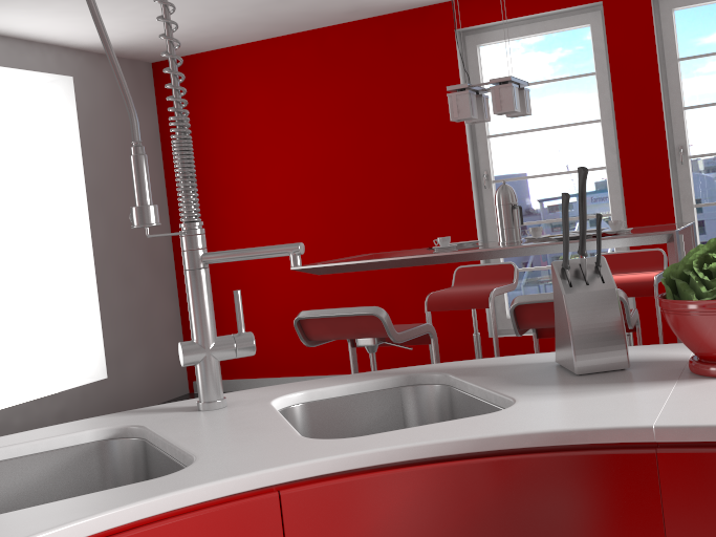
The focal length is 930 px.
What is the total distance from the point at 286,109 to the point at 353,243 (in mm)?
1115

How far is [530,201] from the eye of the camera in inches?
245

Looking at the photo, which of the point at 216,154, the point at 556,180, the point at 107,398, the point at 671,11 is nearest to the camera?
the point at 671,11

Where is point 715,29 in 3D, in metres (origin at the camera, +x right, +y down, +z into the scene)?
(2.22, -1.48, 5.63)

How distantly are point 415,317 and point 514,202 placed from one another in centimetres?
251

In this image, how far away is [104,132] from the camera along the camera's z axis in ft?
22.1

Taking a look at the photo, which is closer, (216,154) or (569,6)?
(569,6)

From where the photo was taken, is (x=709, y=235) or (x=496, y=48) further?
(x=496, y=48)

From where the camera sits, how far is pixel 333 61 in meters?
6.62

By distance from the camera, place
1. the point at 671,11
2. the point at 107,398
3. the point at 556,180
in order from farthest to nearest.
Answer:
1. the point at 107,398
2. the point at 556,180
3. the point at 671,11

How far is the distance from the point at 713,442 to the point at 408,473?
1.20ft

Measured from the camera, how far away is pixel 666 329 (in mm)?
5807

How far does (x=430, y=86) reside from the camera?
633 centimetres

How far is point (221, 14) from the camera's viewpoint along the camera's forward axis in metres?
5.95

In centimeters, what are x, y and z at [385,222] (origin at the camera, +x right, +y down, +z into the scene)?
(19, -32, 656)

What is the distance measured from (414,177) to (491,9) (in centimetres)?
124

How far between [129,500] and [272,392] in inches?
24.0

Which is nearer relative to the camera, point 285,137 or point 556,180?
point 556,180

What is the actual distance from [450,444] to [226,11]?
516 centimetres

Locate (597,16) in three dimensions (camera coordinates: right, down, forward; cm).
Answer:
(155, -164, 591)

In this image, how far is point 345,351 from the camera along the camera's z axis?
679 centimetres

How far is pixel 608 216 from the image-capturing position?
6009 millimetres

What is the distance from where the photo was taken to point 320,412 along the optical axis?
1.64 metres
